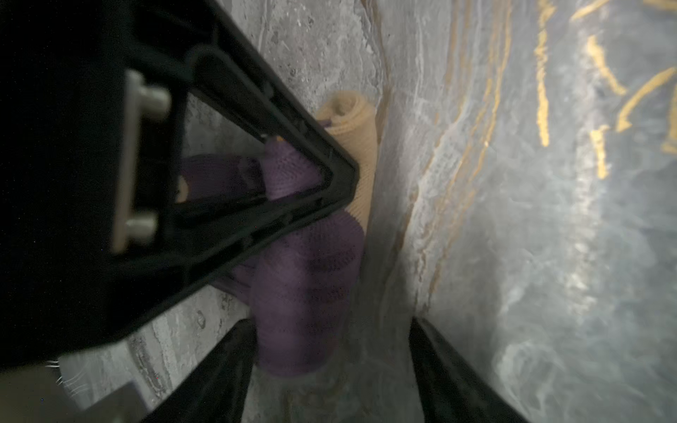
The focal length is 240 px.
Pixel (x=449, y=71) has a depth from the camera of 9 cm.
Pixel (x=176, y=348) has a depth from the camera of 22 cm.
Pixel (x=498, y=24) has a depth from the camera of 8 cm.
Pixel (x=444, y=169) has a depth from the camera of 9 cm.
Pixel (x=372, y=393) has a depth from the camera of 12 cm.
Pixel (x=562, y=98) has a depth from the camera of 7 cm.
